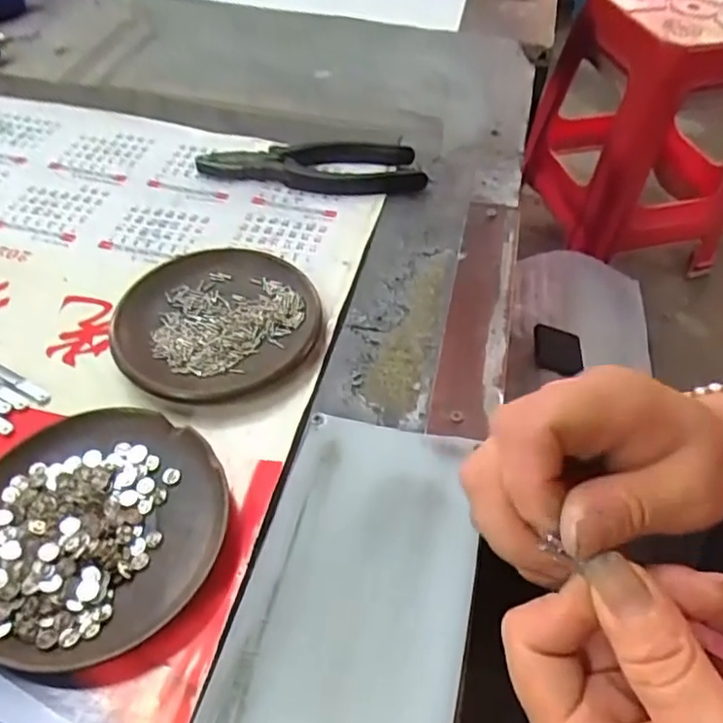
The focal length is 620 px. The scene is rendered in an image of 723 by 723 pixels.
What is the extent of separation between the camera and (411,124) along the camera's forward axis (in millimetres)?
529

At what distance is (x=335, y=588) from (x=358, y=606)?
1.2cm

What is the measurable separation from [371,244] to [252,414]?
0.492ft

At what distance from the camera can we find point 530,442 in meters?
0.18

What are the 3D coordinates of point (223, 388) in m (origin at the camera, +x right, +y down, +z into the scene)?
(-0.072, 0.014, 0.322)

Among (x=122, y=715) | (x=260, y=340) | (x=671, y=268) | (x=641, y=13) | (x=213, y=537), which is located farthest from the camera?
(x=671, y=268)

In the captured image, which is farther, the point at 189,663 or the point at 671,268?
the point at 671,268

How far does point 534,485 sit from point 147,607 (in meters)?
0.17

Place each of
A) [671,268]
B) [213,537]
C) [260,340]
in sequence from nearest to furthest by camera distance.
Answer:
[213,537], [260,340], [671,268]

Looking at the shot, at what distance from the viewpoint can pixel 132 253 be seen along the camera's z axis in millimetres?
409

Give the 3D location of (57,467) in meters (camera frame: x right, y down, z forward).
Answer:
(-0.145, 0.051, 0.293)

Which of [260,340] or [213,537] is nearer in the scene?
[213,537]

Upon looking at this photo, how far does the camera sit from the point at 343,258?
0.40 meters

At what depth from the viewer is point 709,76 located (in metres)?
1.02

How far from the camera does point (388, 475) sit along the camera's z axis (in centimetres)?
29.3

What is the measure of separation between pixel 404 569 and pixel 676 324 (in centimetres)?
124.8

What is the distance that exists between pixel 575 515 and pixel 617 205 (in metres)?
1.15

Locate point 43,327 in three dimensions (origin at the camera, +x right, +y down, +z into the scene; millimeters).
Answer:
(-189, -20, 365)

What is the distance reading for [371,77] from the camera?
1.913ft

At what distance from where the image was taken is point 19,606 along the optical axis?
247 mm

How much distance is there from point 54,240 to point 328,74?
30.6cm

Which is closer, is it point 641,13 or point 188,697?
point 188,697

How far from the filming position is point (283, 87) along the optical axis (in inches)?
22.29
